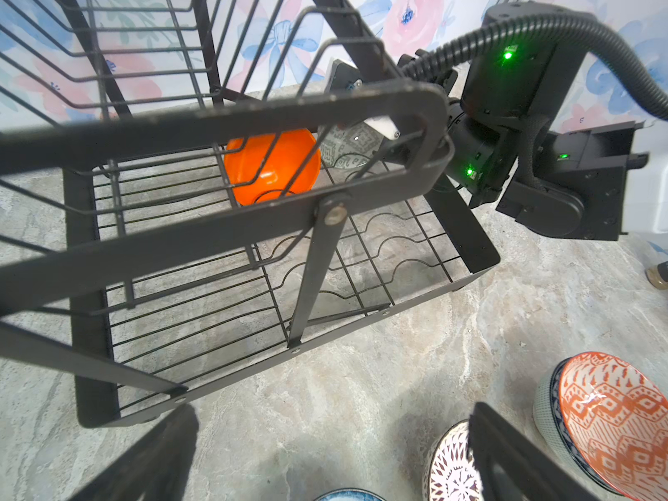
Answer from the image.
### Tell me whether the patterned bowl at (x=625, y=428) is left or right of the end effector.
right

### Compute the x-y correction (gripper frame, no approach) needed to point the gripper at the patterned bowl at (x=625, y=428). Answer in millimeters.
right 309 millimeters; down 194 millimeters

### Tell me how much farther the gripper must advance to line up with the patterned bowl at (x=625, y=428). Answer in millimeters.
121 millimeters

